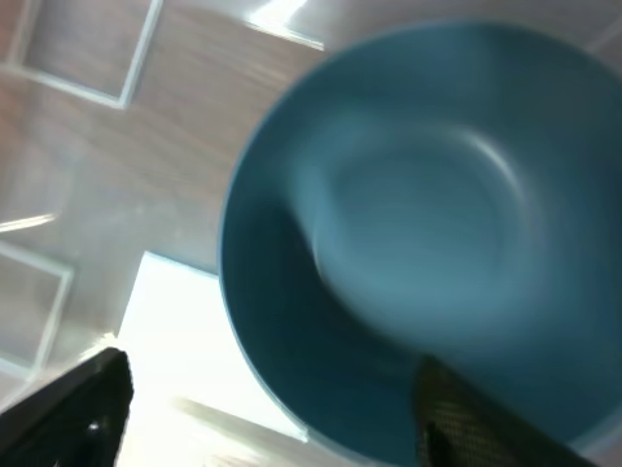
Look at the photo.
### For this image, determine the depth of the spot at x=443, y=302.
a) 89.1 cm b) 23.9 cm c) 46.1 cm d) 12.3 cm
b) 23.9 cm

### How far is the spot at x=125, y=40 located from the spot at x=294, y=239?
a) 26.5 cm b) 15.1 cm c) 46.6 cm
b) 15.1 cm

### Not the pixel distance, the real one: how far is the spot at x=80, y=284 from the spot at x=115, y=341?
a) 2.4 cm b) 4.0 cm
b) 4.0 cm

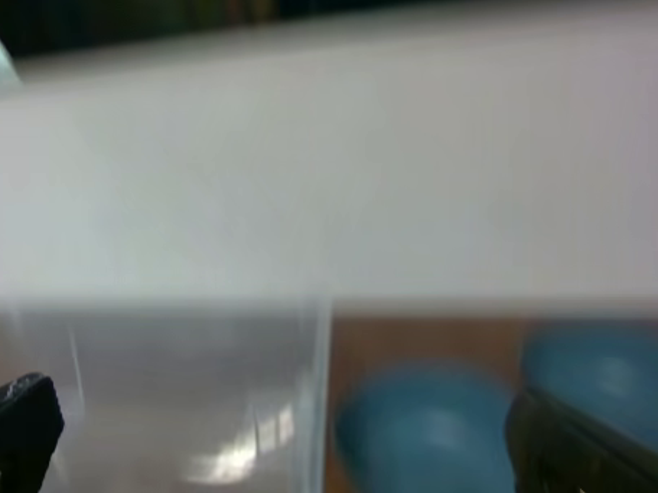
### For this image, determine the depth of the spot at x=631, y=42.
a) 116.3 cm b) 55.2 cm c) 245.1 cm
b) 55.2 cm

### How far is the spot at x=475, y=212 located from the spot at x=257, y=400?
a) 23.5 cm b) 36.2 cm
b) 36.2 cm

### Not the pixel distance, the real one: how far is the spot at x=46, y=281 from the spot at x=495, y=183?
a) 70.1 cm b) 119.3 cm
a) 70.1 cm

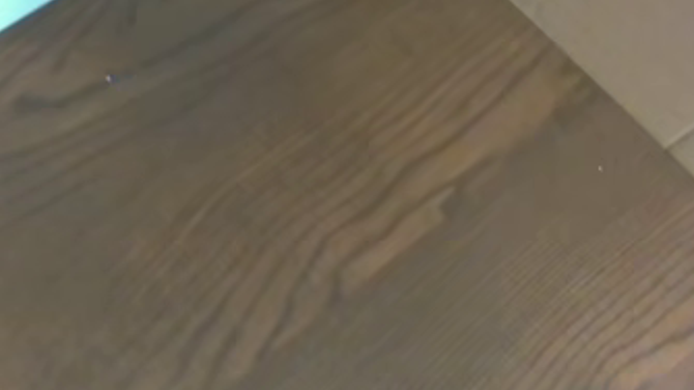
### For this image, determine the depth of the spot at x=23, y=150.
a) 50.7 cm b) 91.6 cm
a) 50.7 cm

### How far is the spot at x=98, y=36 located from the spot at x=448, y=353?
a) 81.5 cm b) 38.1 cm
b) 38.1 cm

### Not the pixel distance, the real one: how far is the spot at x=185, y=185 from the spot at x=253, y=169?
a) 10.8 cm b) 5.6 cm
b) 5.6 cm

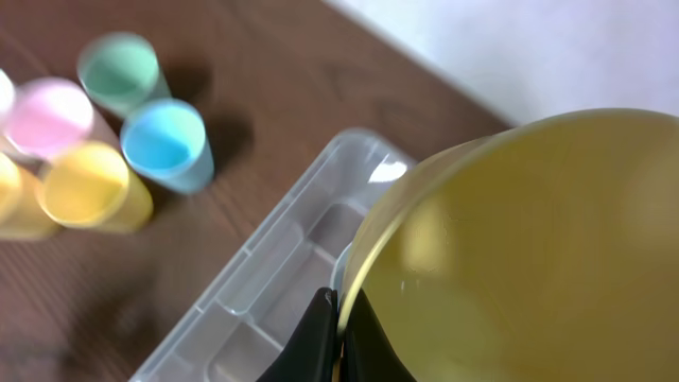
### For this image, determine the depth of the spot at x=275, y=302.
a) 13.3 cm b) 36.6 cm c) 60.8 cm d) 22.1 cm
b) 36.6 cm

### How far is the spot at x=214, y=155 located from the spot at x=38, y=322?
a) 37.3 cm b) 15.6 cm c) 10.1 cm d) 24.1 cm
d) 24.1 cm

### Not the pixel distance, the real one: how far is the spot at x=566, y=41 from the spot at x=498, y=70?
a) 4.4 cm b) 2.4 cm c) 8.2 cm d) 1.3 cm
c) 8.2 cm

